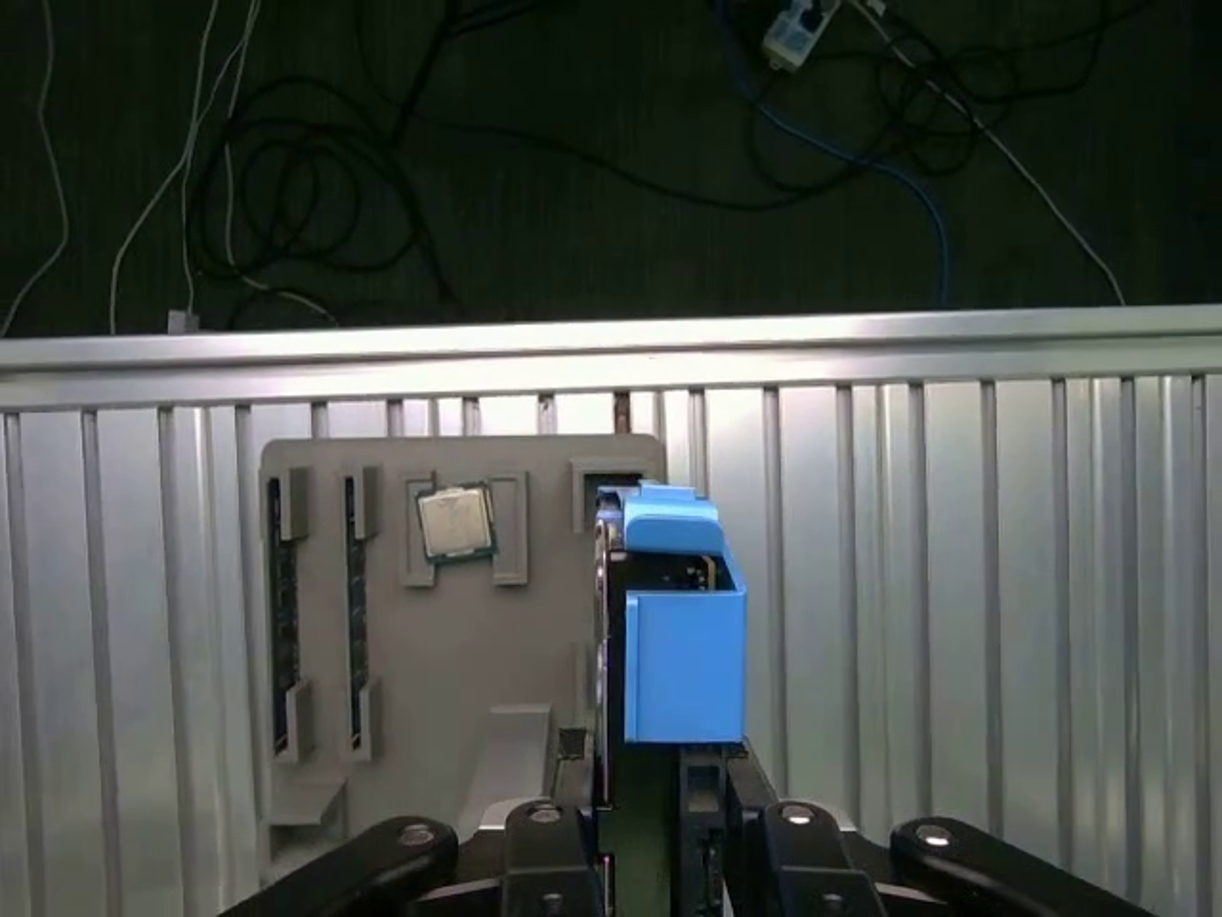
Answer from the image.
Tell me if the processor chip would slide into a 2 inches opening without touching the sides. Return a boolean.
True
